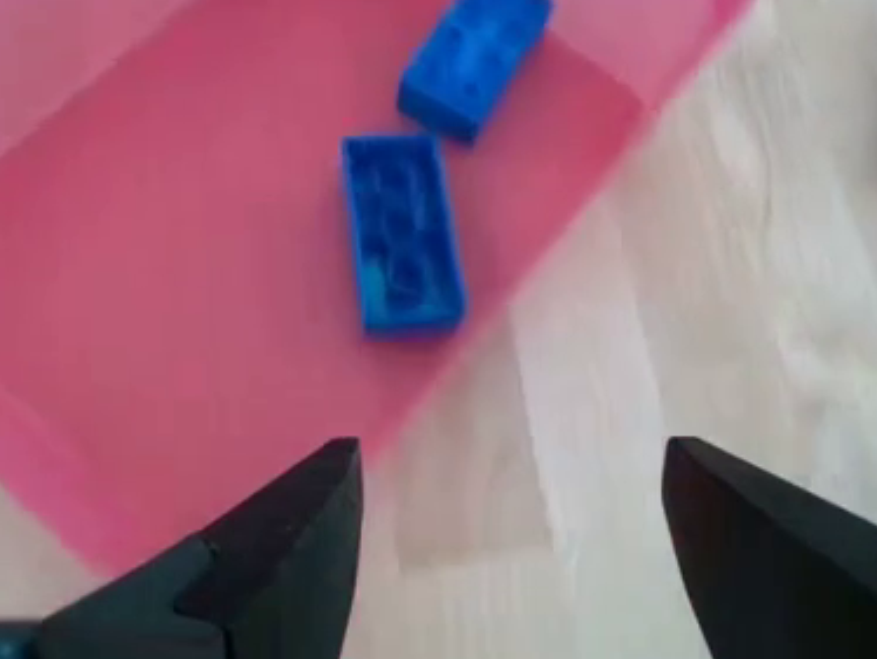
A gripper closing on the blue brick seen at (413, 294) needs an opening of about 3cm.
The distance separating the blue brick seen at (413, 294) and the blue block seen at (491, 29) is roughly 11cm.
